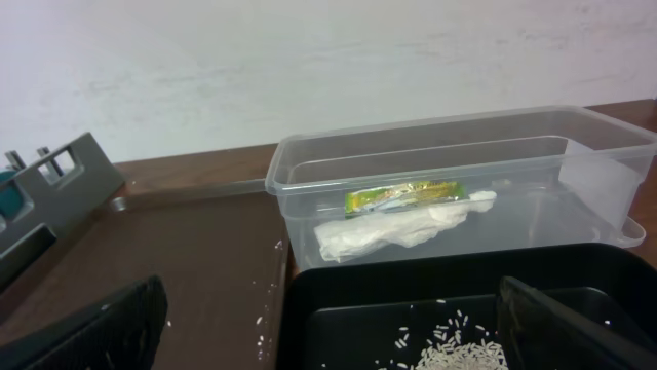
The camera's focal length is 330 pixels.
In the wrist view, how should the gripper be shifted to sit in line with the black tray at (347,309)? right by 0.7 in, then down by 5.8 in
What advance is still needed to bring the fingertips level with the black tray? 5.7 in
